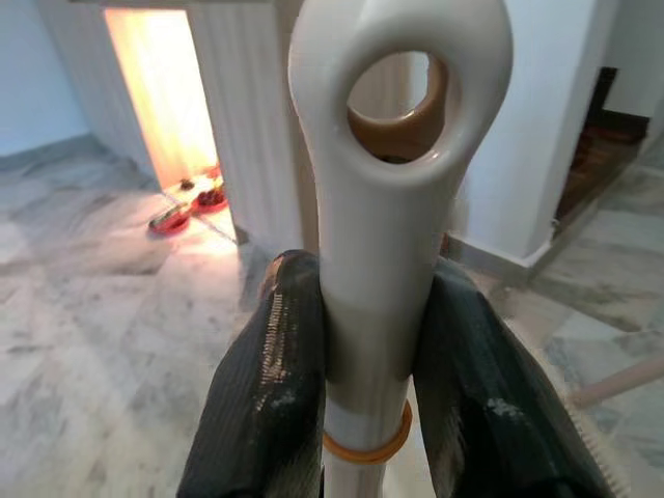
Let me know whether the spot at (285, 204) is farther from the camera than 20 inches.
Yes.
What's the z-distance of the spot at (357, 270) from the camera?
2.7 inches.
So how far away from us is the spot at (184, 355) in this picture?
42.1 inches.
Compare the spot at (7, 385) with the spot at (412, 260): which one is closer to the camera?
The spot at (412, 260).
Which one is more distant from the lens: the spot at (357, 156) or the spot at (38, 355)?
The spot at (38, 355).
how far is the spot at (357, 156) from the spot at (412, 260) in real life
0.7 inches.
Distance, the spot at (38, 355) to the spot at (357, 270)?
51.9 inches.
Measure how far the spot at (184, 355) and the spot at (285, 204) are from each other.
18.3 inches.
